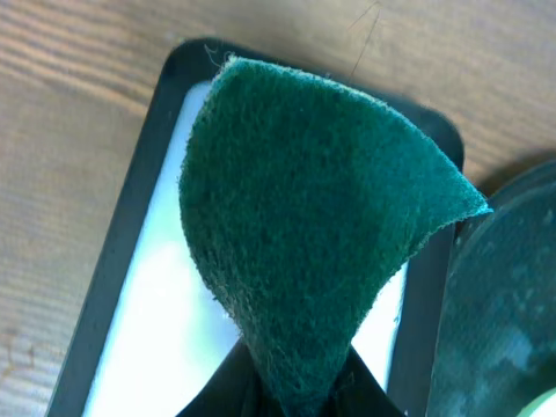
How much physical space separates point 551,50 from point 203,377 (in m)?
0.375

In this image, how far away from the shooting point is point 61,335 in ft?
0.707

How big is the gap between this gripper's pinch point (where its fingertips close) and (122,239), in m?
0.143

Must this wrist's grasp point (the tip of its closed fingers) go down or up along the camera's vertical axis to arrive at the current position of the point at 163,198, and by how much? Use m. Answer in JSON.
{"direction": "up", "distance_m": 0.040}

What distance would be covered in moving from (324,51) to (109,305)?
0.723 ft

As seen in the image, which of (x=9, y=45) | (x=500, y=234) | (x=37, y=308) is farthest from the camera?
(x=500, y=234)

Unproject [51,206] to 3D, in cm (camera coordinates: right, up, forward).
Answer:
(-13.3, 0.1, 22.6)

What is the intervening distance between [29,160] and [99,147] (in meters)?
0.039

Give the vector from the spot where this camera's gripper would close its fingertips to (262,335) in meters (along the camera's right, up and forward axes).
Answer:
(-0.005, 0.013, -0.034)

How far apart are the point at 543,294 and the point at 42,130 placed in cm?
35.7

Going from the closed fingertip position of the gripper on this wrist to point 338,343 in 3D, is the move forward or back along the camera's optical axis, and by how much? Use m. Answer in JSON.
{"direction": "back", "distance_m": 0.036}

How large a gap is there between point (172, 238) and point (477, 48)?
279mm

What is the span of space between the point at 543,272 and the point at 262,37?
0.268 metres

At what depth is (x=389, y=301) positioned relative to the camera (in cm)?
24.5

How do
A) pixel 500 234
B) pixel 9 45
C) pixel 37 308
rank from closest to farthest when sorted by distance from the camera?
1. pixel 37 308
2. pixel 9 45
3. pixel 500 234

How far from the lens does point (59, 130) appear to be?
23.4cm

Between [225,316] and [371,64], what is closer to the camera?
[225,316]

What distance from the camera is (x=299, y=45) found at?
27.2cm

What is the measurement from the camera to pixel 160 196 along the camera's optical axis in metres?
0.233

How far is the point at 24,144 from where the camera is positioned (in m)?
0.230

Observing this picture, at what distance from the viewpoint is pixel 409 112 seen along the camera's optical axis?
0.235 metres

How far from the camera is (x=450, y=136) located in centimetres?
23.3

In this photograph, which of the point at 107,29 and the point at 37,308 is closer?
the point at 37,308

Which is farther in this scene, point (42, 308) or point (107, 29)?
point (107, 29)

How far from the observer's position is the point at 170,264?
228mm

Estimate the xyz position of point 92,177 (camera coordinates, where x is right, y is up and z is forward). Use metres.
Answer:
(-0.113, 0.019, 0.233)

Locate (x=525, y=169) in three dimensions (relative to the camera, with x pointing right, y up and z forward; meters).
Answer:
(0.194, 0.030, 0.285)
